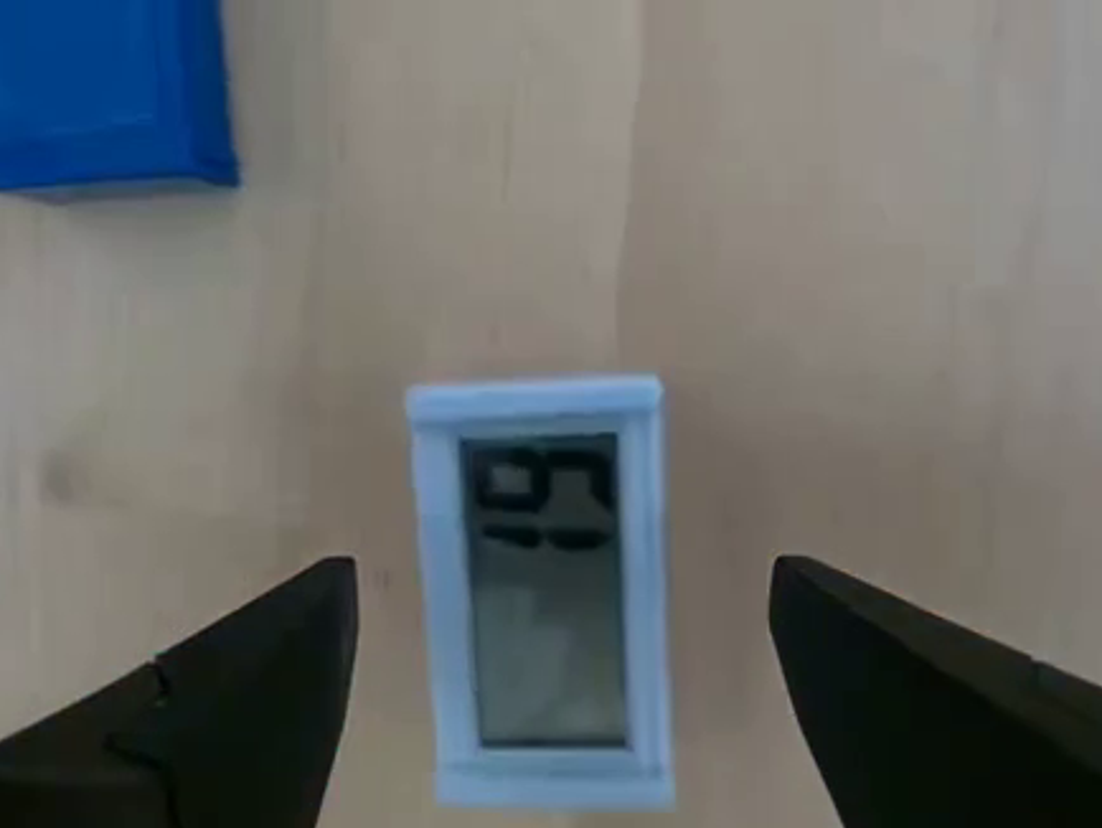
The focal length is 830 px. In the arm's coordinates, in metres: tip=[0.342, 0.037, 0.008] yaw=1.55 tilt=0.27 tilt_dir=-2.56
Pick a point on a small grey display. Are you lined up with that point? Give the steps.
Small grey display: at (539, 590)
Going straight down, the gripper lands at: (584, 567)
Offset right in the image ≈ -0.007 m
Offset up in the image ≈ -0.004 m
Image right, in the arm's axes = (cos(yaw), sin(yaw)) = (cos(1.55), sin(1.55)) = (0.021, 1.000)
Image up, in the arm's axes = (-sin(yaw), cos(yaw)) = (-1.000, 0.021)
Move = offset right × image right + offset up × image up = -0.007 × (0.021, 1.000) + (-0.004) × (-1.000, 0.021) = (0.004, -0.007) m
Target = tip + move = (0.342, 0.037) + (0.004, -0.007) = (0.346, 0.030) m
Length of the move = √(0.004² + (-0.007)²) = 0.008 m
Lined up (within 0.02 m)? 0.008 < 0.02, so yes
